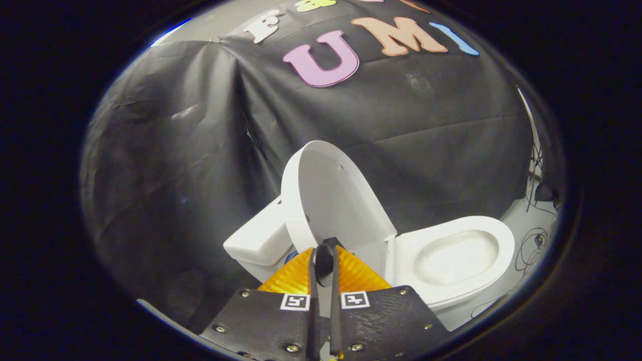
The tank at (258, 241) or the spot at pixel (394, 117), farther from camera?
spot at pixel (394, 117)

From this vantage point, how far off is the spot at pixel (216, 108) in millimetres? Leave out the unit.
465

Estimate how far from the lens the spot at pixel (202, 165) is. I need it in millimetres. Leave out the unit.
428

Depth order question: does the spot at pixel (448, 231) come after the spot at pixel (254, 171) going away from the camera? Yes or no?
no

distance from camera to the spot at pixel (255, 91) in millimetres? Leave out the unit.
612

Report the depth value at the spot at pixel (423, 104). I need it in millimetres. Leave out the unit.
506

